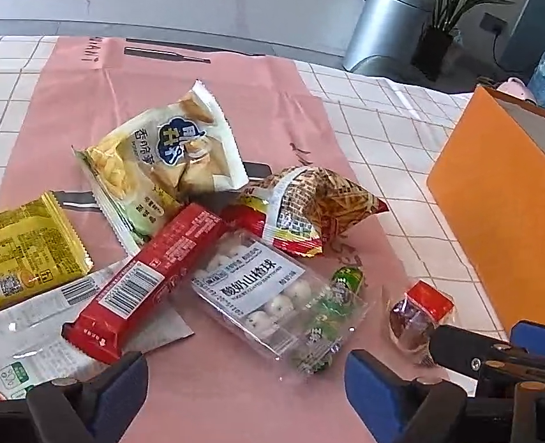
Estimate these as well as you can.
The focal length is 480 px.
How do the pink mat at (243, 433) and the spot at pixel (90, 406) compare, which is closer to the camera? Answer: the spot at pixel (90, 406)
How do the spot at pixel (346, 141) and the spot at pixel (494, 63) compare, which is closer to the camera? Answer: the spot at pixel (346, 141)
How do the spot at pixel (226, 26) and the spot at pixel (187, 75) compare, which is closer to the camera? Answer: the spot at pixel (187, 75)
